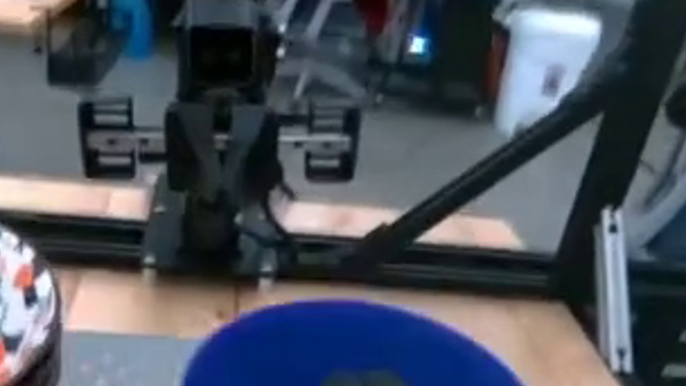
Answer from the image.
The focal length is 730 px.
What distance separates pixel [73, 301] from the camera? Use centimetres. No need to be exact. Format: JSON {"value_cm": 61}
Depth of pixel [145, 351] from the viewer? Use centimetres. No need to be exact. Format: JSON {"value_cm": 33}
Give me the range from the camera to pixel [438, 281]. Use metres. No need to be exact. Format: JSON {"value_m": 0.73}
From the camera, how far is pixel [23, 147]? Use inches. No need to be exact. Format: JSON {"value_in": 109}
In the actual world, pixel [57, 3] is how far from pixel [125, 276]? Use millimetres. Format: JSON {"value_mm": 1477}
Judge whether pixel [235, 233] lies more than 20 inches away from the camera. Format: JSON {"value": true}
